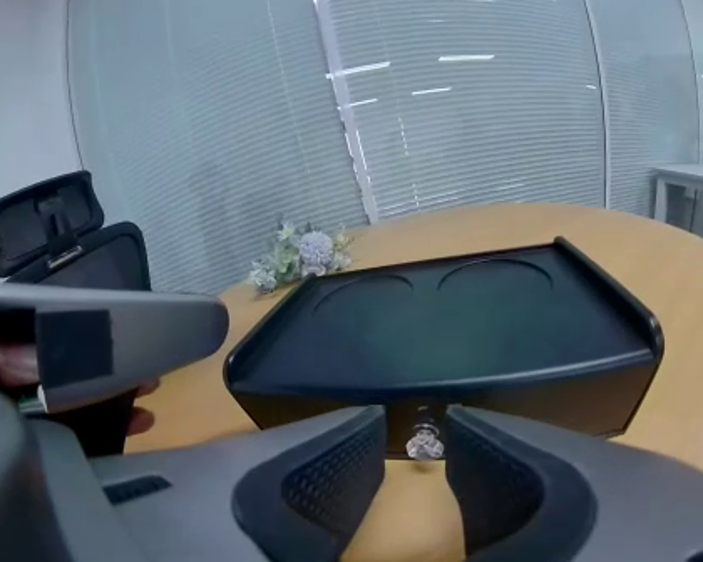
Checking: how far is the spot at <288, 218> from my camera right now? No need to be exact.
Approximately 0.89 meters.

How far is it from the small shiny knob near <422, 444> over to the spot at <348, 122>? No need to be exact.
Approximately 0.89 meters.

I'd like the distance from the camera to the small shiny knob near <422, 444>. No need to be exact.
Approximately 0.12 meters.

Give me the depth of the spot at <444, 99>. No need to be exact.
Approximately 0.72 meters.

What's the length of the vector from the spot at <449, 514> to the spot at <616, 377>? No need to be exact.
Approximately 0.11 meters.

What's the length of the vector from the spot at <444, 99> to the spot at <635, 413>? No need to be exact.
Approximately 0.96 meters.

